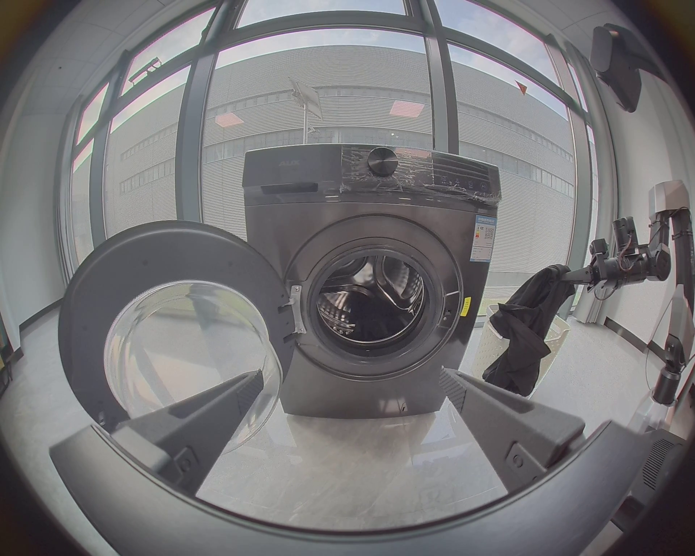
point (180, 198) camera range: 0.814 m
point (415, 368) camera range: 0.505 m
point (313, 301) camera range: 0.442 m
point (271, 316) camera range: 0.363 m
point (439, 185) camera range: 0.342 m
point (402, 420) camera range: 0.587 m
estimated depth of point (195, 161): 0.845 m
